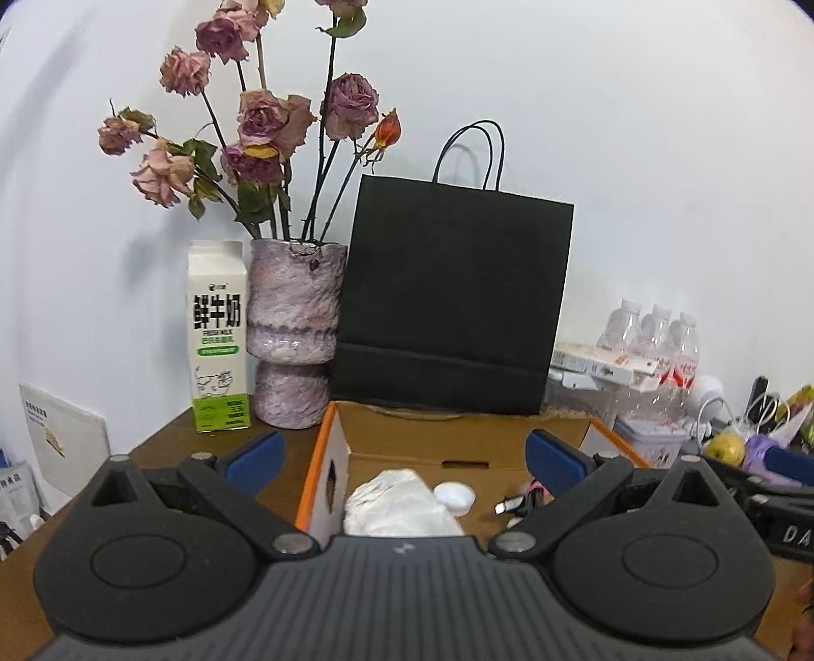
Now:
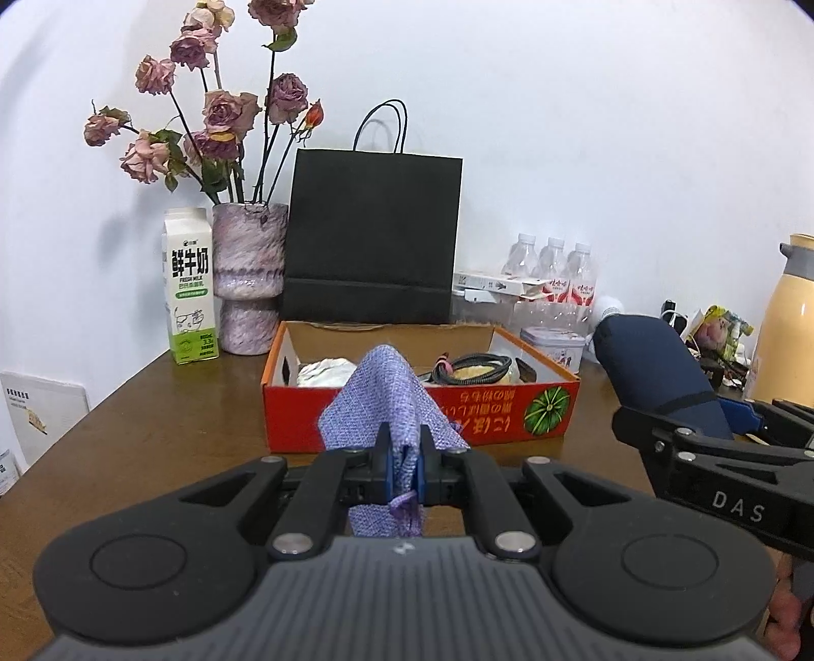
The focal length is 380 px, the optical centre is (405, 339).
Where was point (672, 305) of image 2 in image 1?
[764, 383]
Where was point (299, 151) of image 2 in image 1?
[364, 178]
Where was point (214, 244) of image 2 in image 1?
[250, 290]
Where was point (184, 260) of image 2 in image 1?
[210, 308]
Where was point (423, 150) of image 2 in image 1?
[519, 189]
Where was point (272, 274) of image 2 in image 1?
[322, 334]
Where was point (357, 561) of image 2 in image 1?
on the gripper
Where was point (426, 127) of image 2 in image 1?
[518, 160]
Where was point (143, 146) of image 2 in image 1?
[158, 158]
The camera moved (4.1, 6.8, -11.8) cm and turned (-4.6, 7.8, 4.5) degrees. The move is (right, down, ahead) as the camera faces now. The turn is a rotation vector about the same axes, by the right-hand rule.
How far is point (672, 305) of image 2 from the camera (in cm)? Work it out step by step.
Match in image 1: (764, 383)
Lens distortion: too large to triangulate
Depth by eye ≈ 72.4 cm
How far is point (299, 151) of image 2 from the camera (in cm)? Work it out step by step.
Match in image 1: (364, 178)
Lens distortion: too large to triangulate
Depth by eye ≈ 50.0 cm
